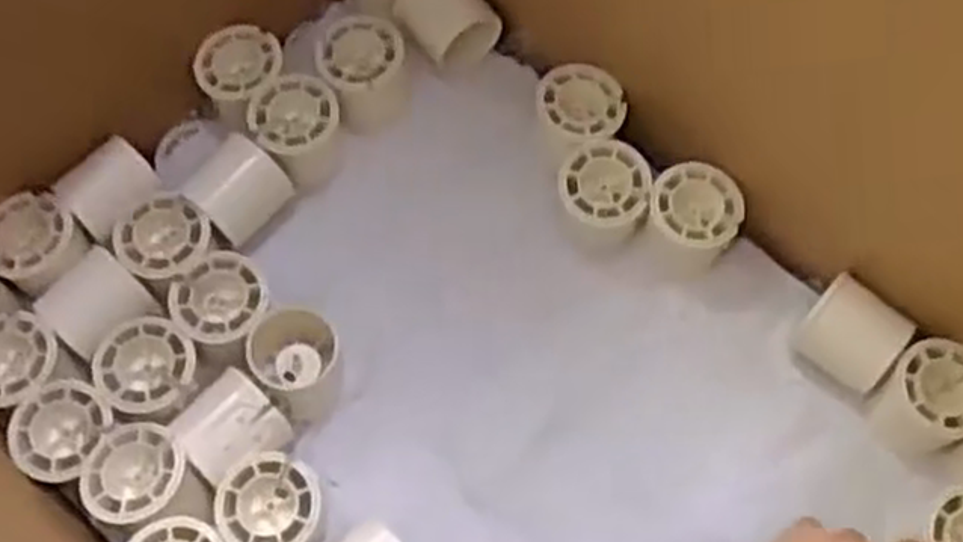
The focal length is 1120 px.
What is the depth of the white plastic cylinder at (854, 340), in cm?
65.0
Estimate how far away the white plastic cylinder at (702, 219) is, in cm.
68.8
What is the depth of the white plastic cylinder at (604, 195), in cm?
69.3
